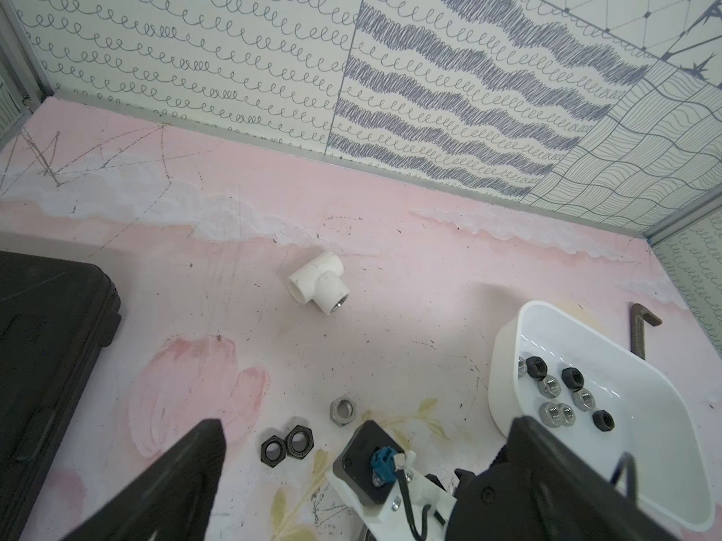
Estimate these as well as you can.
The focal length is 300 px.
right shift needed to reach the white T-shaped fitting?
nope
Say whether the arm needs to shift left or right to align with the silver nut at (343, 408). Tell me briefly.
Left, I think.
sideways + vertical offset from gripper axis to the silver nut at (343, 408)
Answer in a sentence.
It's 0.02 meters left and 0.17 meters down.
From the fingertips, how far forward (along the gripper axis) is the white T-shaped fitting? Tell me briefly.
0.23 meters from the fingertips.
